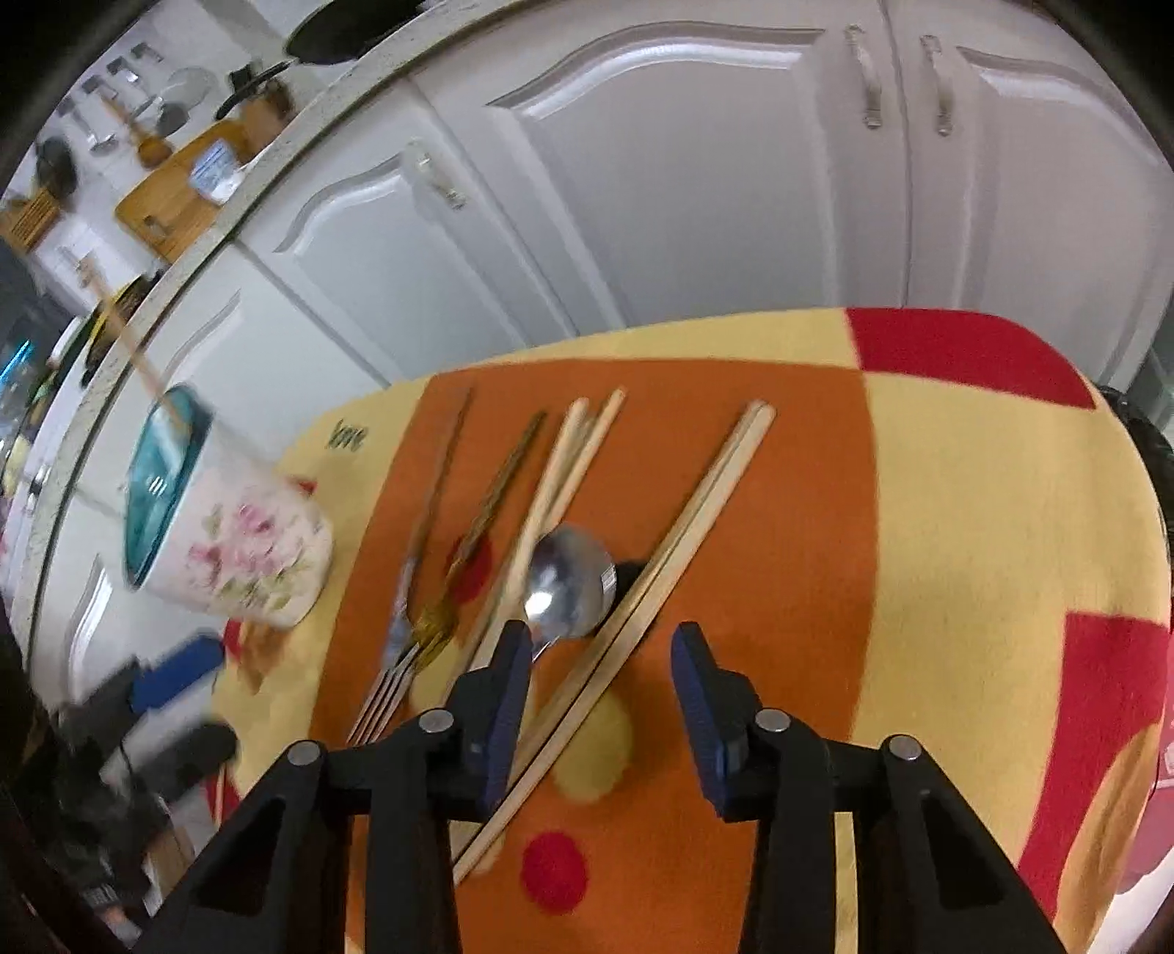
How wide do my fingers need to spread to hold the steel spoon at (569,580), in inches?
Around 1.4 in
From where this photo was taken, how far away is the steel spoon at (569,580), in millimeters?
Around 158 mm
